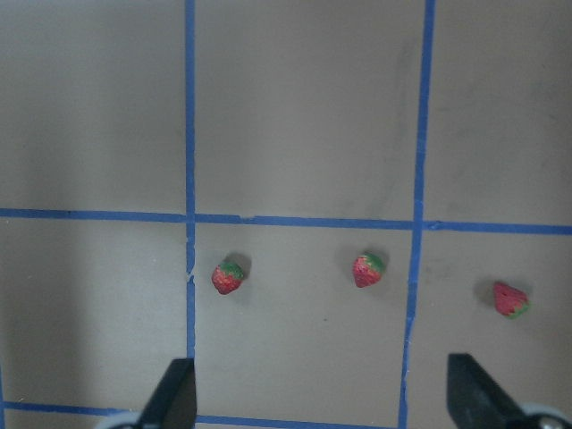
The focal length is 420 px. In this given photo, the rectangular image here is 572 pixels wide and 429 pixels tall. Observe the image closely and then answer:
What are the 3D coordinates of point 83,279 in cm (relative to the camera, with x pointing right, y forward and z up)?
(-23.0, 46.9, -7.2)

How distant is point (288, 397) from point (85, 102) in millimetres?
394

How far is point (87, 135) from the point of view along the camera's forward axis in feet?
1.462

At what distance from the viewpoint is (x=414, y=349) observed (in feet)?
1.499

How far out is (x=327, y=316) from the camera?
0.458 m

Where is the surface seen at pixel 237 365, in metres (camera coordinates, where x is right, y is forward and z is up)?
(-0.057, 0.472, -0.170)

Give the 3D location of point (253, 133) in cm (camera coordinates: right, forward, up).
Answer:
(-3.5, 43.4, 8.6)

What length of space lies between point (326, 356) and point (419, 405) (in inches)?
4.67

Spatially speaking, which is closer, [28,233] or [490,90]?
[490,90]

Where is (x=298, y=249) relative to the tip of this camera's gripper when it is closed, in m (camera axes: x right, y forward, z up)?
(-0.001, 0.289, 0.021)

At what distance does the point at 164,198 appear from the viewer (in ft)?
1.477

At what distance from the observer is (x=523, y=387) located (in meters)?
0.455

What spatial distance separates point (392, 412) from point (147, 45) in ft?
1.573

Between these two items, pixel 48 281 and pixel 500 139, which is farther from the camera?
pixel 48 281

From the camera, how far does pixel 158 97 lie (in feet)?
1.428

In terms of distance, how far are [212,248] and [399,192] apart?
0.688 ft

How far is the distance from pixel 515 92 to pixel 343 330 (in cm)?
30.3

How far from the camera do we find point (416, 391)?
0.463 metres

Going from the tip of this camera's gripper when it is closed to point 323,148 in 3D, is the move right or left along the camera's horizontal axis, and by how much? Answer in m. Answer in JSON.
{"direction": "right", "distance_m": 0.026}

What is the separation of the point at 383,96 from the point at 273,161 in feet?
0.427

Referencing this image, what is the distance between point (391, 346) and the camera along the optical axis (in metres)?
0.458

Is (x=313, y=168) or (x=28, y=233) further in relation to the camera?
(x=28, y=233)

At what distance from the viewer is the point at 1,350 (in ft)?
1.602

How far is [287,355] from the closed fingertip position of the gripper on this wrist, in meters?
0.322

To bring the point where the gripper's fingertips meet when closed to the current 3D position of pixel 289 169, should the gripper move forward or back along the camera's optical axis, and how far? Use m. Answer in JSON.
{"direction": "forward", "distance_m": 0.277}
